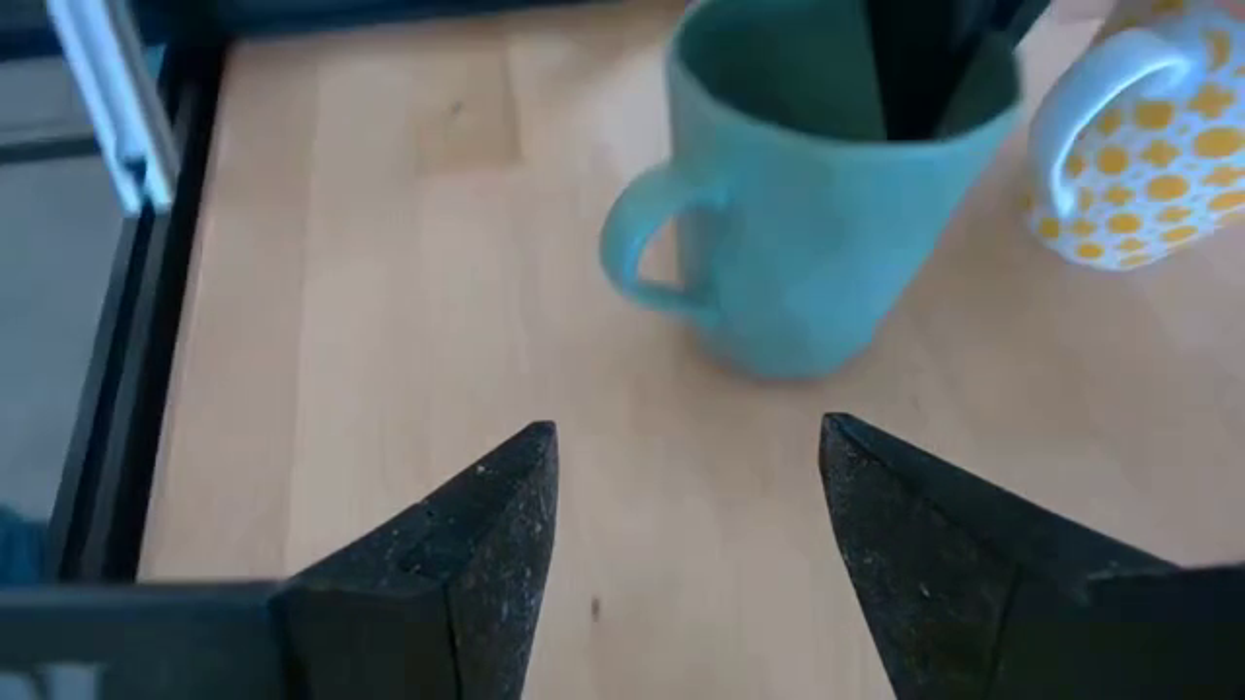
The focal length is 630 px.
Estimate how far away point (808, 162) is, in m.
0.143
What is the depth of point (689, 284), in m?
0.206
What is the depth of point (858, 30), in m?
0.183
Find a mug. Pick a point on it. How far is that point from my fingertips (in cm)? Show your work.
Where the fingertips would meet: pixel (681, 458), depth ≈ 10.9 cm
Mug: pixel (810, 203), depth ≈ 15.3 cm
Forward = object depth - fingertip depth = 15.3 - 10.9 = 4.4 cm
Right of the fingertips ≈ 3.6 cm
Down from the fingertips ≈ -5.4 cm
Total distance = √(forward² + right² + down²) = √(4.4² + 3.6² + (-5.4)²) = 7.8 cm
